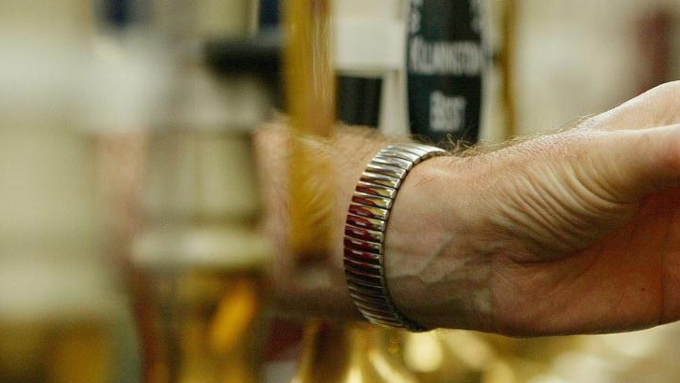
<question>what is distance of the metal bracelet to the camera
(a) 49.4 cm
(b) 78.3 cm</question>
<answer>b</answer>
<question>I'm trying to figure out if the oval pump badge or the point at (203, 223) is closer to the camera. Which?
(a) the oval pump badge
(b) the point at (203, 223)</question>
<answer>b</answer>
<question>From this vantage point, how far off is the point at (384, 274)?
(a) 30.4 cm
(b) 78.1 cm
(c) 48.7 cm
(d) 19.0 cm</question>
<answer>b</answer>
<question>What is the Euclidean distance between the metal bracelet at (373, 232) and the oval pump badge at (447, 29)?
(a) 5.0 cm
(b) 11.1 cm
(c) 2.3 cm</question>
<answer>b</answer>
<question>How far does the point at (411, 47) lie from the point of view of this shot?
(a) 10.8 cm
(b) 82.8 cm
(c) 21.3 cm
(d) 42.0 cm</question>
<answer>b</answer>
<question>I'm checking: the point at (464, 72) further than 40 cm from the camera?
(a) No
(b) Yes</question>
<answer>b</answer>
